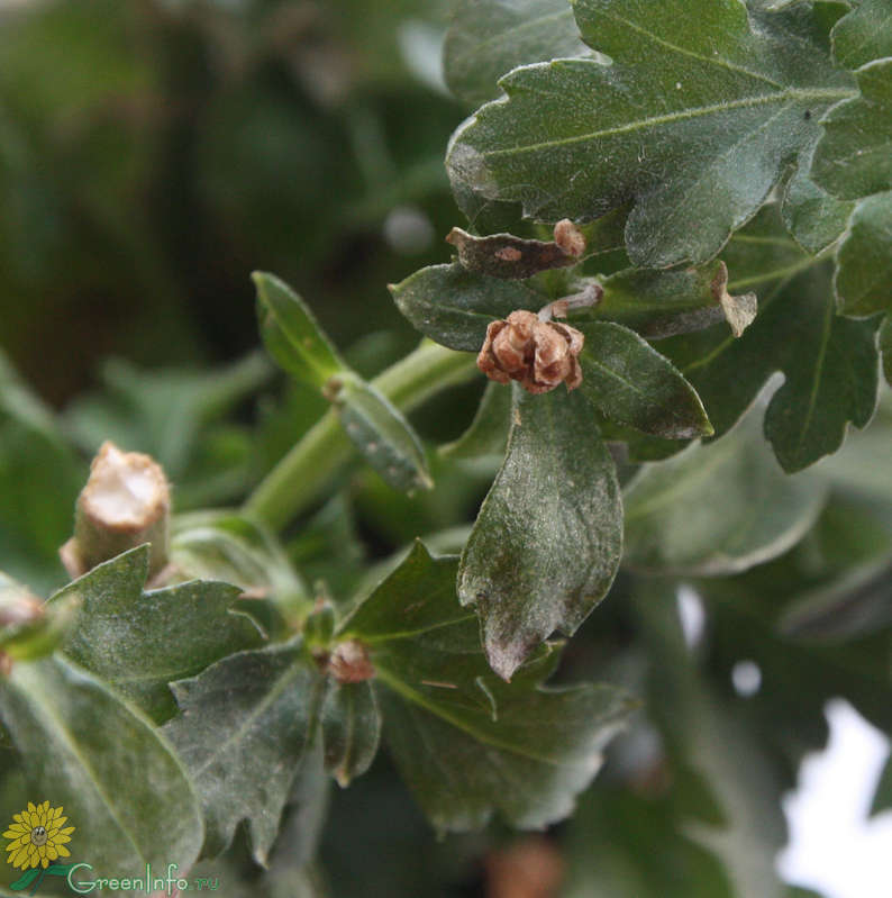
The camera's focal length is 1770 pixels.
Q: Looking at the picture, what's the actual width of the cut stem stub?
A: Roughly 0.007 metres
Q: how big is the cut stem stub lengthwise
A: Roughly 0.010 metres
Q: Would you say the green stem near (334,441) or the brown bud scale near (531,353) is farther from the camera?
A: The green stem
